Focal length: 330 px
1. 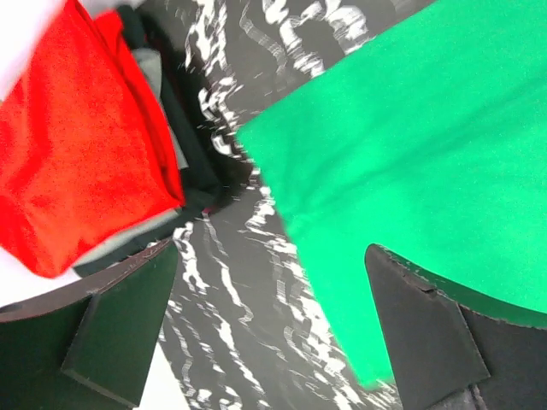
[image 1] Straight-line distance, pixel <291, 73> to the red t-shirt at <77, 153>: 225 millimetres.
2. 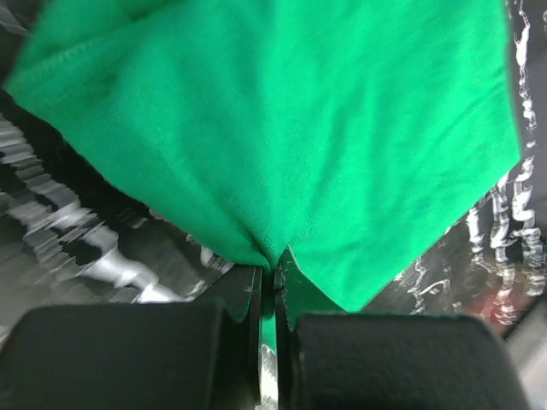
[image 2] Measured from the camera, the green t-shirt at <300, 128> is 171 millimetres away.
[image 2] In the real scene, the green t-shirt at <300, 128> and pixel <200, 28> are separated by 65 millimetres, point to point.
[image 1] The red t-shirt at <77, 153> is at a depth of 319 millimetres.
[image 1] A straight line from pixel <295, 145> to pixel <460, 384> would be 293 millimetres long.
